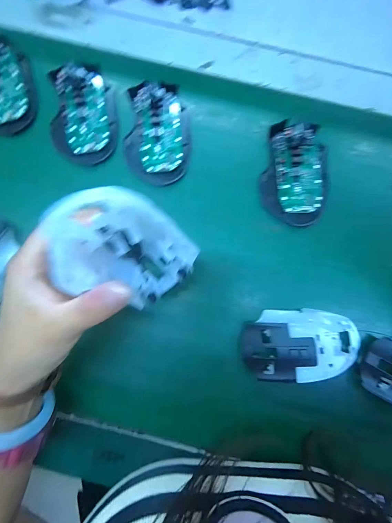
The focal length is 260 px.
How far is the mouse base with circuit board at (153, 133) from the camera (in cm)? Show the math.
Endpoints: (162, 82), (155, 185)
Real span ≈ 11.6 cm
Span in the image = √((162 - 155)² + (185 - 82)²) = 103 px
Depth = focal length · real span / span in the image = 260 · 11.6 / 103 = 29.3 cm
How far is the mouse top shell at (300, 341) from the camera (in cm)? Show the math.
Endpoints: (239, 346), (360, 346)
Real span ≈ 11.9 cm
Span in the image = 360 - 239 = 121 px
Depth = focal length · real span / span in the image = 260 · 11.9 / 121 = 25.6 cm
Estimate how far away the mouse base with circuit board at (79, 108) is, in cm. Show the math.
Endpoints: (82, 63), (86, 166)
Real span ≈ 11.4 cm
Span in the image = √((86 - 82)² + (166 - 63)²) = 103 px
Depth = focal length · real span / span in the image = 260 · 11.4 / 103 = 28.8 cm
